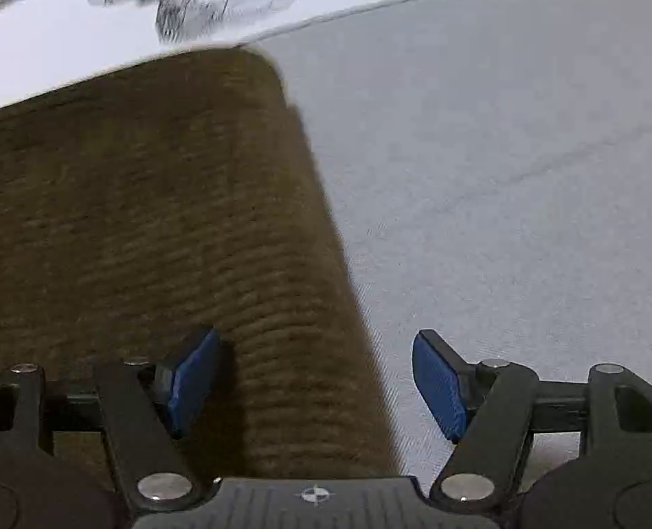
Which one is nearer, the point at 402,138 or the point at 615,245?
the point at 615,245

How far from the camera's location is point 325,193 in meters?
0.269

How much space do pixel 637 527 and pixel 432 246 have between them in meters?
0.201

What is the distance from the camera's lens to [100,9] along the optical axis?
44.7 centimetres

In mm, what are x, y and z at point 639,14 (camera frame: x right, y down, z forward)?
(277, -214, 351)

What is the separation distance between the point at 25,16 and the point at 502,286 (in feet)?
1.926

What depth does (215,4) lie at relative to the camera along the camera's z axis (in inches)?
16.26

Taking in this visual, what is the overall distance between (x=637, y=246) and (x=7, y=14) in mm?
689

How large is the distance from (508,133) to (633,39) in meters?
0.179

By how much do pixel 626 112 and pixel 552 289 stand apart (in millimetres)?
154

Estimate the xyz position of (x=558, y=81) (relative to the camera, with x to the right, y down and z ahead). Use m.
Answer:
(0.157, -0.120, 0.305)

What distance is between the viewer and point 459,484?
2.40 inches

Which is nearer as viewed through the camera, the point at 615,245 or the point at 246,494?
the point at 246,494

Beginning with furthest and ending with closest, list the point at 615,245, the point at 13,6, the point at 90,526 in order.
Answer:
the point at 13,6 > the point at 615,245 > the point at 90,526

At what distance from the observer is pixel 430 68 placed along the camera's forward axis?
32.3cm

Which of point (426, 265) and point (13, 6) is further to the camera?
point (13, 6)

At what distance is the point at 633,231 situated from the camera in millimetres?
237

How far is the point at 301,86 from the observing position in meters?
0.324

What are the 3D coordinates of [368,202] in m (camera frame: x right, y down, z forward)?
(0.022, -0.032, 0.263)

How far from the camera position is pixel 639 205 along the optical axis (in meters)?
0.245

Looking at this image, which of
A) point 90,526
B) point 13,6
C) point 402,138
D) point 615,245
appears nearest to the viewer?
point 90,526

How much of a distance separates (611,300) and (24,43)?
56.1cm

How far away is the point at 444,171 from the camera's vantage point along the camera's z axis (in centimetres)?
27.1
